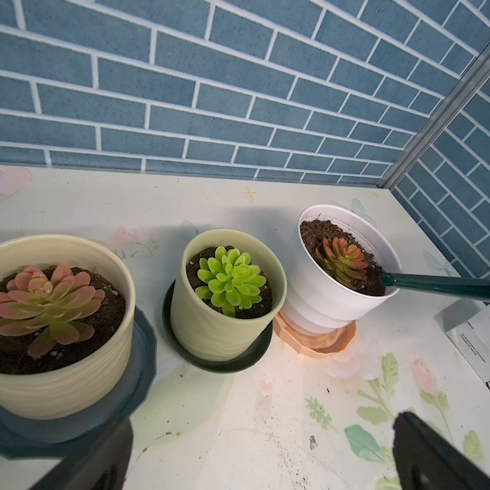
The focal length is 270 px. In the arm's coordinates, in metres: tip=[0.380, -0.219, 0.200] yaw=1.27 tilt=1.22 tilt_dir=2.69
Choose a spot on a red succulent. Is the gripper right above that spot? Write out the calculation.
Red succulent: at (343, 258)
Where the gripper would land: (173, 477)
Error right in the image ≈ 0.126 m
Error up in the image ≈ 0.173 m
Image right, in the arm's axes = (cos(yaw), sin(yaw)) = (cos(1.27), sin(1.27)) = (0.296, 0.955)
Image up, in the arm's axes = (-sin(yaw), cos(yaw)) = (-0.955, 0.296)
Move = error right × image right + error up × image up = 0.126 × (0.296, 0.955) + 0.173 × (-0.955, 0.296) = (-0.128, 0.172) m
Goal = tip + move = (0.380, -0.219) + (-0.128, 0.172) = (0.252, -0.047) m
Distance to move = √((-0.128)² + 0.172²) = 0.214 m
Lined up (within 0.02 m)? 0.214 ≥ 0.02, so no
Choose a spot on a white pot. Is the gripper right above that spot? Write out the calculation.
White pot: at (337, 305)
Where the gripper would land: (173, 477)
Error right in the image ≈ 0.118 m
Error up in the image ≈ 0.125 m
Image right, in the arm's axes = (cos(yaw), sin(yaw)) = (cos(1.27), sin(1.27)) = (0.296, 0.955)
Image up, in the arm's axes = (-sin(yaw), cos(yaw)) = (-0.955, 0.296)
Move = error right × image right + error up × image up = 0.118 × (0.296, 0.955) + 0.125 × (-0.955, 0.296) = (-0.084, 0.150) m
Goal = tip + move = (0.380, -0.219) + (-0.084, 0.150) = (0.296, -0.069) m
Distance to move = √((-0.084)² + 0.150²) = 0.172 m
Lined up (within 0.02 m)? 0.172 ≥ 0.02, so no
